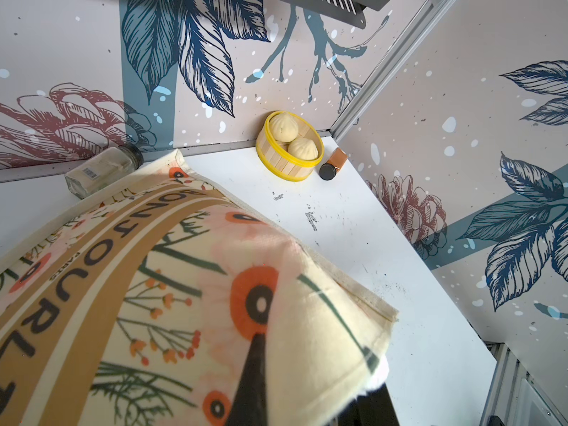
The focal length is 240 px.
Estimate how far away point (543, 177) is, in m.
0.502
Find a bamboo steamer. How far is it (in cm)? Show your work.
Position in the image: (292, 169)
Opposite edges: (263, 125), (314, 167)
Span in the image = √((314 − 263)² + (167 − 125)²) = 66 px
Real span ≈ 15.0 cm
Depth = focal length × real span ÷ span in the image = 240 × 15.0 ÷ 66 = 54.5 cm
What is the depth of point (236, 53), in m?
0.432
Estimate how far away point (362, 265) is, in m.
0.551
